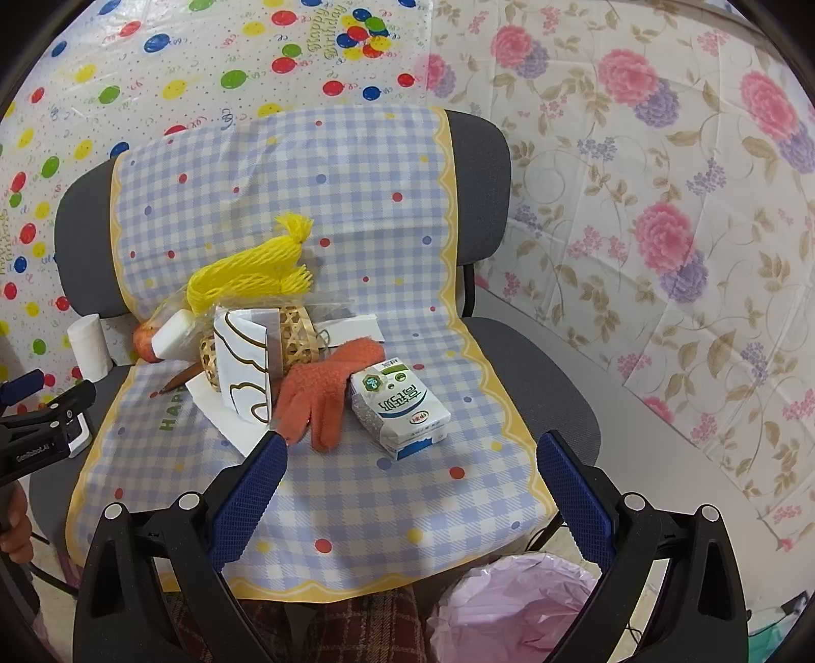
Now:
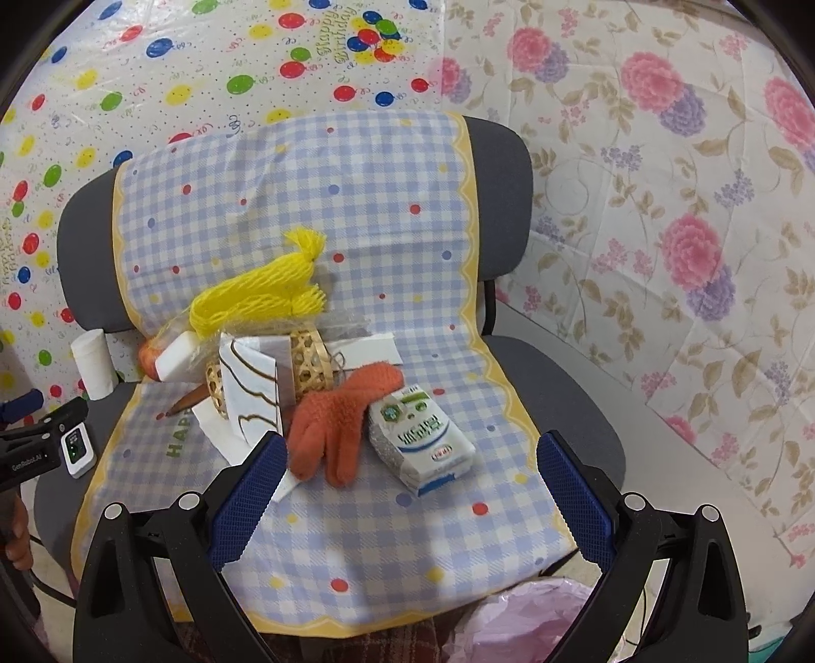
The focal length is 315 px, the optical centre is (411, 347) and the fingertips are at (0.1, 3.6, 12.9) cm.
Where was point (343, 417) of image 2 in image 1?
[327, 386]
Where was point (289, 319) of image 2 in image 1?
[278, 296]
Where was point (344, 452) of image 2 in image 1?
[327, 419]
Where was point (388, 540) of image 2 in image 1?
[369, 502]
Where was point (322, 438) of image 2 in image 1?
[307, 406]
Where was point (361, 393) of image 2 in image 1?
[344, 365]
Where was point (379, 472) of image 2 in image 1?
[361, 437]
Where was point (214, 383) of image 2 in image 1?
[208, 356]
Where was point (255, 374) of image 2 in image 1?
[247, 342]
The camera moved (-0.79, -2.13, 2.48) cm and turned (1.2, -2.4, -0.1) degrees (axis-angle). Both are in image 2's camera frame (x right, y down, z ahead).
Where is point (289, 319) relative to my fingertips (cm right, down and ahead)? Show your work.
In image 1: (278, 296)
Lens distortion: too large to triangulate
Estimated depth ≈ 32.8 cm
Right of the camera ≈ -13.4 cm
Down from the camera ≈ -3.1 cm
From the fingertips = (right, down, depth) − fingertips = (-13.4, -3.1, 32.8) − (0.1, 3.6, 12.9) = (-13.5, -6.7, 19.9) cm
If I closed now, would that point be between the fingertips? no
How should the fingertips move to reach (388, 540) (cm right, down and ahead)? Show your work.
In image 1: (369, 502)
Lens distortion: too large to triangulate
Estimated depth ≈ 23.8 cm
Right of the camera ≈ -2.0 cm
Down from the camera ≈ 16.9 cm
From the fingertips = (right, down, depth) − fingertips = (-2.0, 16.9, 23.8) − (0.1, 3.6, 12.9) = (-2.1, 13.3, 10.9) cm
If I closed now, would that point be between the fingertips? no
